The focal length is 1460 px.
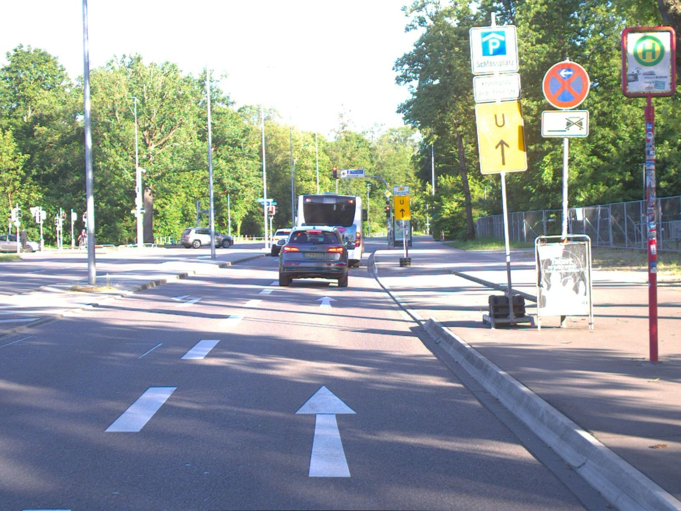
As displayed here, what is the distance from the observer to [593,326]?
1839 centimetres

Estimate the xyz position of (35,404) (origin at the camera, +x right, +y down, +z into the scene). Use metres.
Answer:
(-2.52, 1.22, 11.99)

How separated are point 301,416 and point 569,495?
3694mm

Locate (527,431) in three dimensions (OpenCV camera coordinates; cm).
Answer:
(136, 128, 1069)

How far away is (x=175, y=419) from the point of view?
11098mm

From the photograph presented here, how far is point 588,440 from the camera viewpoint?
9.26 metres

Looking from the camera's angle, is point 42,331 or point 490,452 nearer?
point 490,452

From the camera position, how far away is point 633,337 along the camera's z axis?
16.6 m

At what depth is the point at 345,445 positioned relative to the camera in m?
9.90

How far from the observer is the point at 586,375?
1260 cm

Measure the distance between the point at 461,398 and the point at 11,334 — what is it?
8.72m

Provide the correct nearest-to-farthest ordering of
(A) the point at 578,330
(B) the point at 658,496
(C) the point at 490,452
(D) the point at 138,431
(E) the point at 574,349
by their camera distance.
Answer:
(B) the point at 658,496
(C) the point at 490,452
(D) the point at 138,431
(E) the point at 574,349
(A) the point at 578,330

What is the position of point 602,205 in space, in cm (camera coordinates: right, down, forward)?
(1409, -266, 7868)

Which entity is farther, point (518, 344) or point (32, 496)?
point (518, 344)

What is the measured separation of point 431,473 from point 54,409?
13.3 feet

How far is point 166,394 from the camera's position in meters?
12.8

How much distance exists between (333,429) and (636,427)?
2.33 meters

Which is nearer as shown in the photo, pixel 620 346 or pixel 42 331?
pixel 620 346

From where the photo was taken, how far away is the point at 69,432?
34.1ft

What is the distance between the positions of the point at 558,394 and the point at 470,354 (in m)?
5.01

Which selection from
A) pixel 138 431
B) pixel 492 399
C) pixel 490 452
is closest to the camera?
pixel 490 452

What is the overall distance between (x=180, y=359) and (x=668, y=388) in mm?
6410

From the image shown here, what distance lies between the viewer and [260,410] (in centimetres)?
1155
